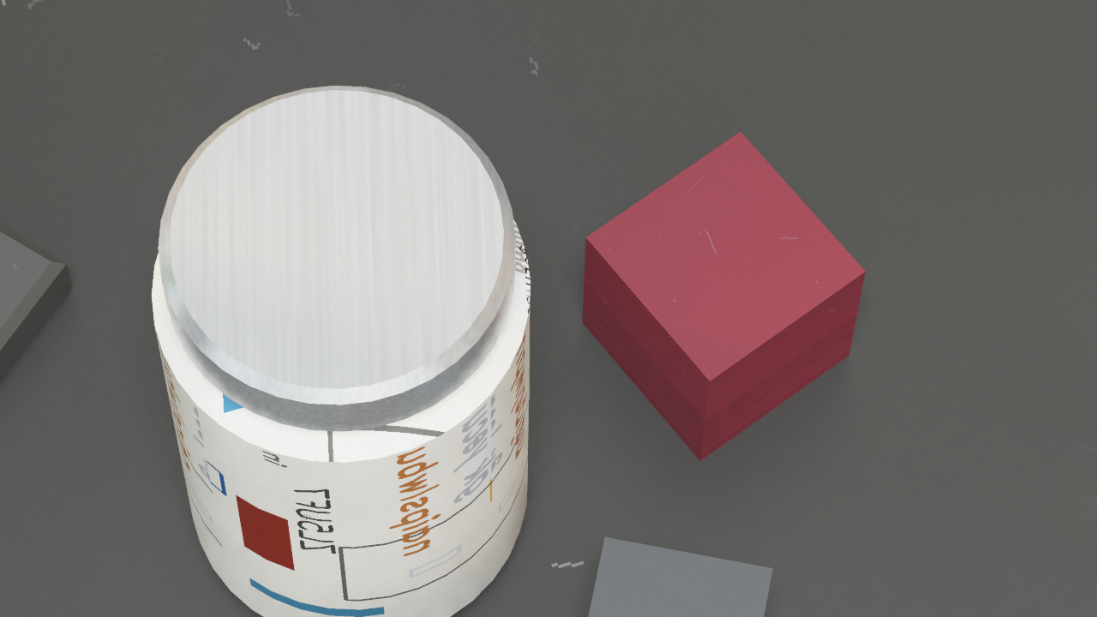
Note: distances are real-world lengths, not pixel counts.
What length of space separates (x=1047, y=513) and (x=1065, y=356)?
0.113ft

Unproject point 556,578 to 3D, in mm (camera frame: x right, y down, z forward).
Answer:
(2, 52, 726)

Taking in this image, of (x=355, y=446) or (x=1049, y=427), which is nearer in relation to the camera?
(x=355, y=446)

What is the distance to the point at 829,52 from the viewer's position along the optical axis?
2.552 ft

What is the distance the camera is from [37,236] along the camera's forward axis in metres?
0.76

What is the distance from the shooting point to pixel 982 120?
0.77 meters

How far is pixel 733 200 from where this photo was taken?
0.72 metres

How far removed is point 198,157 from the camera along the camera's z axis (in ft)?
2.09

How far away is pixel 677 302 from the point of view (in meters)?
0.71

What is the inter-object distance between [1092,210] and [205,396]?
21.3 centimetres

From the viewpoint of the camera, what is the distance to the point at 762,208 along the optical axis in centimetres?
71.9

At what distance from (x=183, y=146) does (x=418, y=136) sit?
5.41 inches

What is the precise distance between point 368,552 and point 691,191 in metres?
0.10

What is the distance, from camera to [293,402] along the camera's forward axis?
621mm

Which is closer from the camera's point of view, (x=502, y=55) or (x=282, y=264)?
(x=282, y=264)

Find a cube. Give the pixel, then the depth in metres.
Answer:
(721, 295), 0.711 metres

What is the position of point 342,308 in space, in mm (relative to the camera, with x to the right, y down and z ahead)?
(-34, 0, 626)

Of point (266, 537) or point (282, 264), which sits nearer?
point (282, 264)
